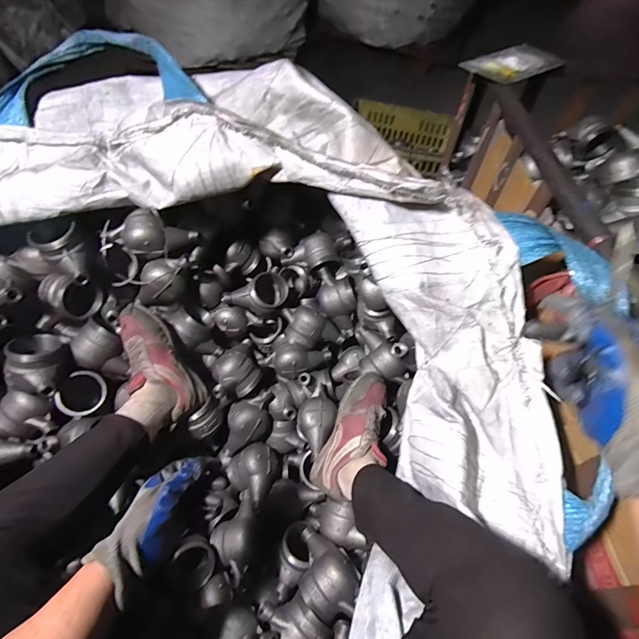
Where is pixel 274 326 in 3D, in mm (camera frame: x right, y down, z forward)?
(-110, 16, 919)

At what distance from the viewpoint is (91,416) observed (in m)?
0.687

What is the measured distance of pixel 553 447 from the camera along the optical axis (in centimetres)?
47.1

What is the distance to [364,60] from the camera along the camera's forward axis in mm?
2281

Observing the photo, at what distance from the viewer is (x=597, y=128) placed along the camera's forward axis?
35.70 inches

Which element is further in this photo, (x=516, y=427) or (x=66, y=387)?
(x=66, y=387)

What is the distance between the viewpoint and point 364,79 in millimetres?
2371

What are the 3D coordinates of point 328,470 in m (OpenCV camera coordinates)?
(0.015, 0.267, 0.672)

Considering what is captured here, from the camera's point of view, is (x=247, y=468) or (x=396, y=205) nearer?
(x=396, y=205)

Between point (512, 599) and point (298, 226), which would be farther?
point (298, 226)

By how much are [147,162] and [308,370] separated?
0.495 meters

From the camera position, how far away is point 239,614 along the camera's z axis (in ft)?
1.873

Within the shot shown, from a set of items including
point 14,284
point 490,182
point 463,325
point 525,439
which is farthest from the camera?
point 490,182

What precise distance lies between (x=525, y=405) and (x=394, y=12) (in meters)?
2.415

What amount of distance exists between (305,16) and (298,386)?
2.267 metres

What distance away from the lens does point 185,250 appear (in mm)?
738

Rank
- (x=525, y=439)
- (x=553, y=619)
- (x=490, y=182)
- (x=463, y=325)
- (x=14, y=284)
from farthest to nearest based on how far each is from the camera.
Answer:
1. (x=490, y=182)
2. (x=14, y=284)
3. (x=463, y=325)
4. (x=525, y=439)
5. (x=553, y=619)

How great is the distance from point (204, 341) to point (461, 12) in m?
2.552

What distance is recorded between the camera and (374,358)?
75.9 centimetres

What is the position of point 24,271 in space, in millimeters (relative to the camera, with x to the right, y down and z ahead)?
(-538, -87, 691)

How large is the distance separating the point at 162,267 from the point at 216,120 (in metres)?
0.279

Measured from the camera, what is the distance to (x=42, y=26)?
171.0 centimetres

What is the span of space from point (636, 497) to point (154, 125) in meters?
0.726
